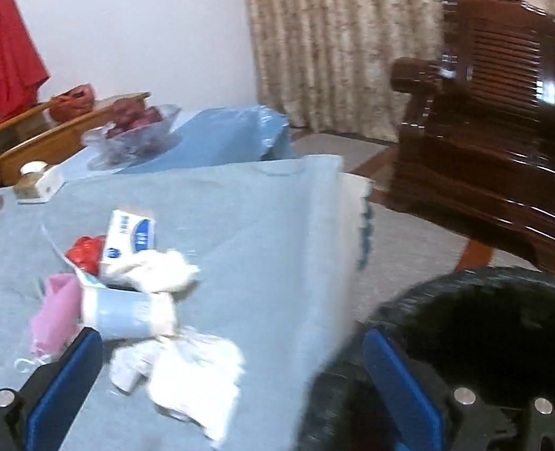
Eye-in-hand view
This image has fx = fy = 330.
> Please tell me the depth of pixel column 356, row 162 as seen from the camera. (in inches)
Roughly 71.7 inches
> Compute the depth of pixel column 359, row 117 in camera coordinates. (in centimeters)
Roughly 214.2 centimeters
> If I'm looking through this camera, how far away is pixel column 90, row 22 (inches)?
Roughly 53.5 inches
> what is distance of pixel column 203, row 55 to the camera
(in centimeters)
Roughly 206.6 centimeters
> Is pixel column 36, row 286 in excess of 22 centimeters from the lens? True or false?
True
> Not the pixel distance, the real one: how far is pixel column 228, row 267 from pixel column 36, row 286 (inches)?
Roughly 10.6 inches
